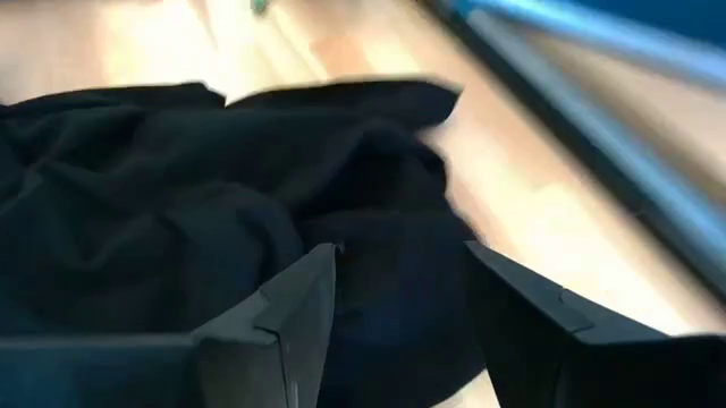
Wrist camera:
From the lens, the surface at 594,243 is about 278 millimeters away.
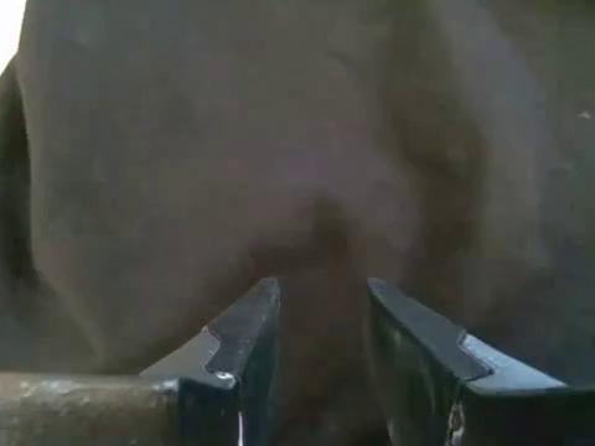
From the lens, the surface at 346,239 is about 127 millimeters away.
